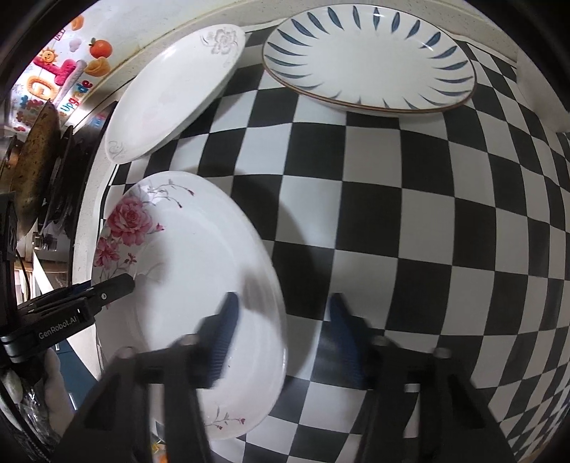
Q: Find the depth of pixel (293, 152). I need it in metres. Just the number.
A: 0.138
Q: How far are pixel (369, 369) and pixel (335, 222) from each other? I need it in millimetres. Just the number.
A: 82
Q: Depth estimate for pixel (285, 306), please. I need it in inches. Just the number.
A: 5.0
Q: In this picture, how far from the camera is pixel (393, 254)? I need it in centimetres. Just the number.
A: 11.3
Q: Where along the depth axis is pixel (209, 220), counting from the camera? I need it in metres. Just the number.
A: 0.140
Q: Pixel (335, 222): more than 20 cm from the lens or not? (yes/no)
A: no
